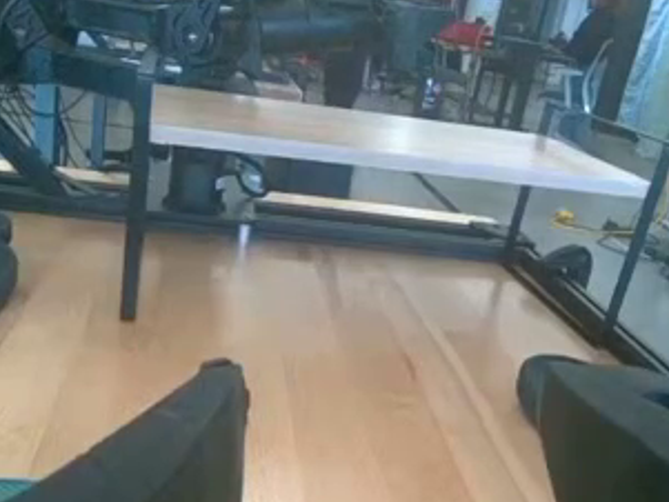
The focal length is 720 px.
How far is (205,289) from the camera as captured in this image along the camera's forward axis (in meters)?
0.603

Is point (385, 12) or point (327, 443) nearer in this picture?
point (327, 443)

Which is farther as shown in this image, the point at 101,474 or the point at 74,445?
the point at 74,445

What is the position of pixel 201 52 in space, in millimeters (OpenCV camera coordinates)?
(-126, -187, 687)

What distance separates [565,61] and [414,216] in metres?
3.750

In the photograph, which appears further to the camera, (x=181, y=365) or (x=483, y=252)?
(x=483, y=252)

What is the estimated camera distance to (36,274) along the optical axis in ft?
1.893

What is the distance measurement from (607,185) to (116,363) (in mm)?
382

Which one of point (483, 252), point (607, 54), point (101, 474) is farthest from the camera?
point (607, 54)

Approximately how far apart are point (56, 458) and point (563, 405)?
0.338 m

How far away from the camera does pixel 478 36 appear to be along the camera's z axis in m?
4.217

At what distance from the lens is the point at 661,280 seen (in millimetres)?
3589

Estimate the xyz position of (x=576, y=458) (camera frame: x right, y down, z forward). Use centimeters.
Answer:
(3.0, 2.6, 8.9)

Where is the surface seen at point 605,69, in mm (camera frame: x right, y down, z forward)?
(1536, -1026, 4206)

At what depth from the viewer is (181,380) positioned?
18.18 inches

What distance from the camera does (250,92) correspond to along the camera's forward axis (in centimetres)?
70.1

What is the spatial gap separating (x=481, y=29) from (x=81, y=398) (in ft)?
13.619

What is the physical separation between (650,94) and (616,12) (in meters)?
0.497

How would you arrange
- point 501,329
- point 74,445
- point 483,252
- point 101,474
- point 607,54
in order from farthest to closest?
point 607,54 → point 483,252 → point 501,329 → point 74,445 → point 101,474

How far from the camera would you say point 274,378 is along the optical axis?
1.591 ft

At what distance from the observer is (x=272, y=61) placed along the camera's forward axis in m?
0.697

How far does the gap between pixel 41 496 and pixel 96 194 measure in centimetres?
70.2

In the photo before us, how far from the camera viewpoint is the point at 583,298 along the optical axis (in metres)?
0.691
